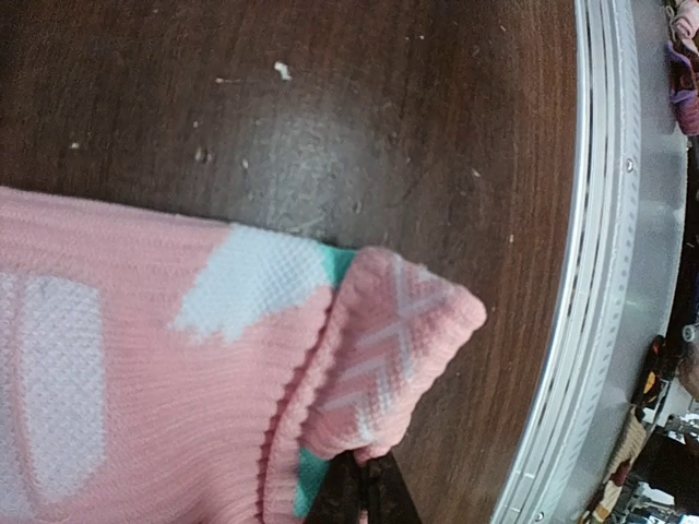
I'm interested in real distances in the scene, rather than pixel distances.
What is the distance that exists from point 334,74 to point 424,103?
0.101ft

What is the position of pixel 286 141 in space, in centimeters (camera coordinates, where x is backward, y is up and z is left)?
(-7.9, 3.0, 1.6)

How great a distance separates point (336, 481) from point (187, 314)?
1.90 inches

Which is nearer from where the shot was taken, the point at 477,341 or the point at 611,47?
the point at 477,341

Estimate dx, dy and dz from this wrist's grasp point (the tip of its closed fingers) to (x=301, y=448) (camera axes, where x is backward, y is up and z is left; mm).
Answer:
(11, 10, 15)

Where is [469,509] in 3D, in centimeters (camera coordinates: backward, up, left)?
(-16.4, -12.6, -5.9)

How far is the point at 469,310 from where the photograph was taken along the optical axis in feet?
0.248

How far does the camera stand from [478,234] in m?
0.123

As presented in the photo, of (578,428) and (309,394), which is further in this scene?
(578,428)

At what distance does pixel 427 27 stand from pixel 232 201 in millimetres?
80

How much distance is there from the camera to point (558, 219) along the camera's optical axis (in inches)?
6.24

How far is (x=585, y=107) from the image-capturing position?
16.6 cm

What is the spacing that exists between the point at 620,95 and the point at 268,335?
27.3 centimetres

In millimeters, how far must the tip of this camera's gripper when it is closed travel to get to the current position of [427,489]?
64

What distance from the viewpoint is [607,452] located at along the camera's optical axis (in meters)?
0.359

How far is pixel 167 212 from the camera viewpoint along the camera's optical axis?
6.7 cm

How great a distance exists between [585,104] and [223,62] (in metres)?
0.193

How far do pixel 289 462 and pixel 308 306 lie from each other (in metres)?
0.040

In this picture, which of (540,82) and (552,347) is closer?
(540,82)

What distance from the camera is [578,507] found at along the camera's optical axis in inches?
13.48

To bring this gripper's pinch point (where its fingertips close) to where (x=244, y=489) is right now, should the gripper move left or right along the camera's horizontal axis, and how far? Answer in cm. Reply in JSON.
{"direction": "left", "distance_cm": 3.0}

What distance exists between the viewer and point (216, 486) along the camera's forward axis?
0.243 feet

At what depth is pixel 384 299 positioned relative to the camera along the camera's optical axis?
0.080 metres

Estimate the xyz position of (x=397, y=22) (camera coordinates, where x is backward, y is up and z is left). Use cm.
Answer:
(-8.9, 7.2, -1.1)

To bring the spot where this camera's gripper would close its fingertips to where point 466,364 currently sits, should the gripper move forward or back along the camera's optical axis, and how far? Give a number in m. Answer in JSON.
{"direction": "forward", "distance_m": 0.039}

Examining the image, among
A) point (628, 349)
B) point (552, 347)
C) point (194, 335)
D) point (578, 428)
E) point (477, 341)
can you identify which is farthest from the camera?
point (628, 349)

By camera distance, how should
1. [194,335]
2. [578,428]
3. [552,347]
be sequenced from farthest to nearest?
[578,428] → [552,347] → [194,335]
